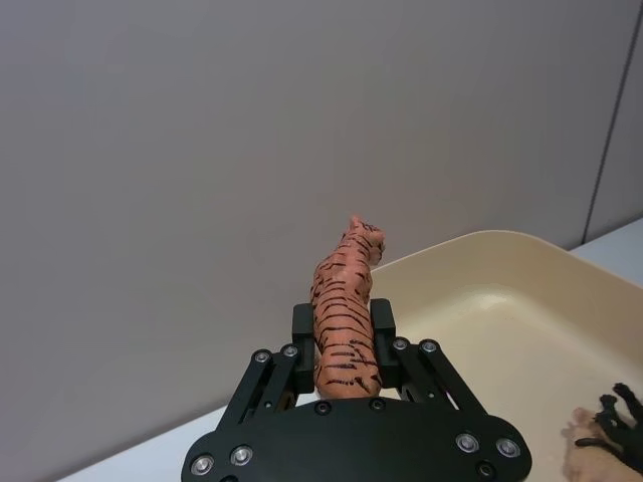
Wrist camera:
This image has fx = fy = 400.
(1) For this image, determine the depth of the surface at column 554, row 210.
A. 261 mm B. 149 mm C. 805 mm D. 458 mm
Solution: D
(2) The surface at column 220, row 39 nearer to the lens than the surface at column 437, row 129?
A. Yes B. No
Solution: A
(3) What's the depth to the surface at column 202, row 104?
A. 241 mm B. 117 mm C. 57 mm
Solution: A
(4) Quick one: the surface at column 271, row 378 nearer the lens than the surface at column 168, row 37?
A. No B. Yes
Solution: B
